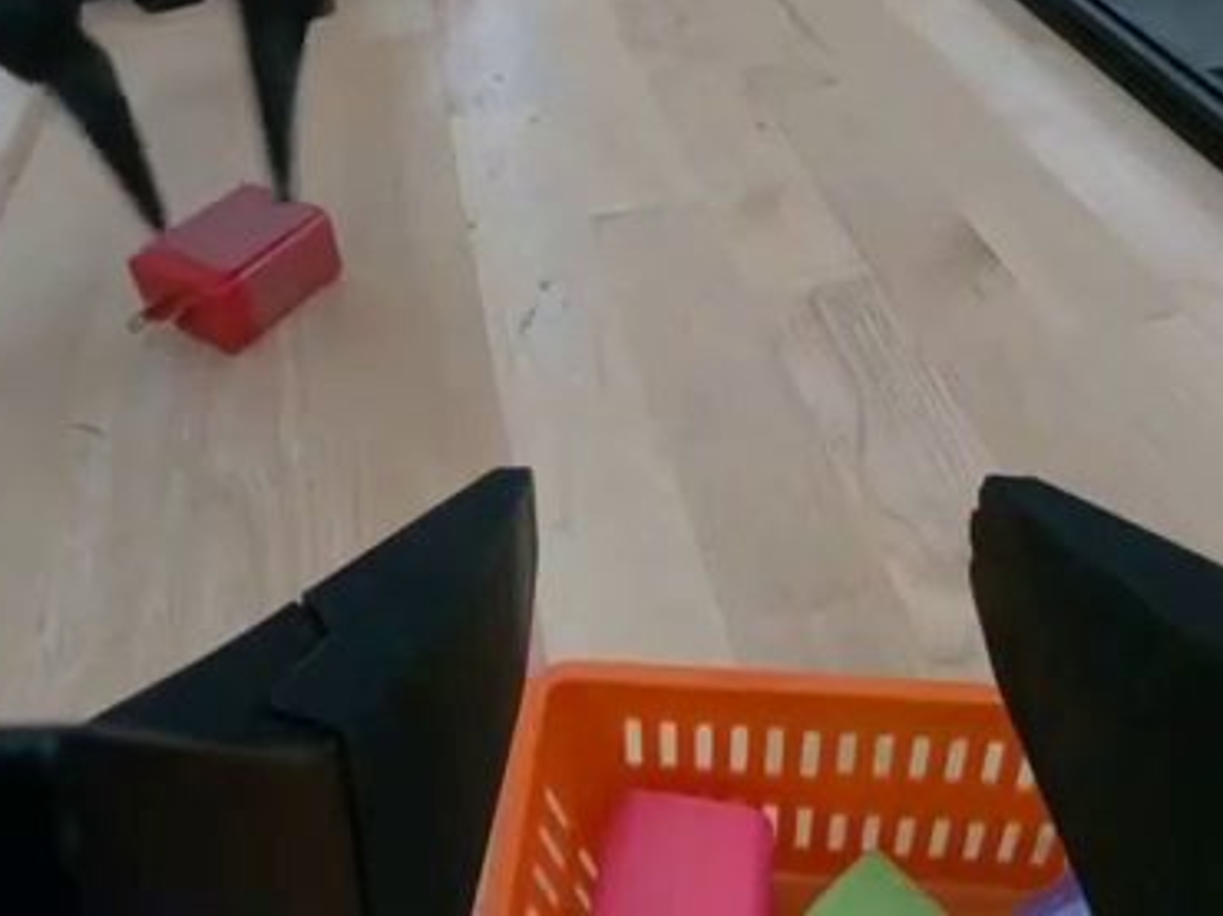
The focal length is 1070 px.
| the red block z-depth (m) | 0.359 |
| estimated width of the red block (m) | 0.065 |
